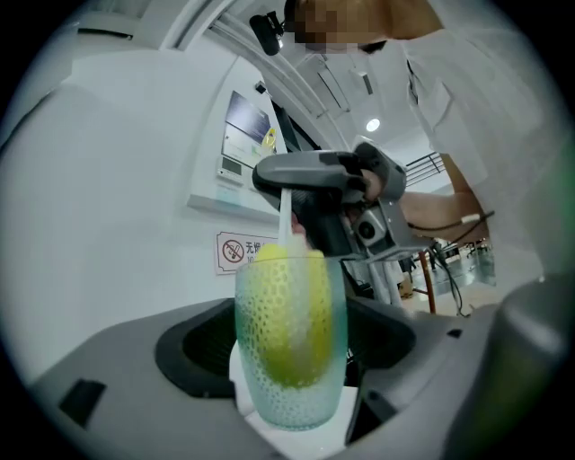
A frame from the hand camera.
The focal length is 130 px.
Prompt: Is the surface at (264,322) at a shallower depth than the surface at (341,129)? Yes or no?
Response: Yes

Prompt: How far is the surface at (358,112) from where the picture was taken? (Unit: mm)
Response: 3140

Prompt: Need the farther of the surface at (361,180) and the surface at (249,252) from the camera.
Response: surface at (249,252)

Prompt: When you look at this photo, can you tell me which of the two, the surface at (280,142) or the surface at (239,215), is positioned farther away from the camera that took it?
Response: surface at (280,142)

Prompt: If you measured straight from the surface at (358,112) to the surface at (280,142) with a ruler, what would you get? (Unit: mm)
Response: 4506

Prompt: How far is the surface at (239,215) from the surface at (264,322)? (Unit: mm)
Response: 375

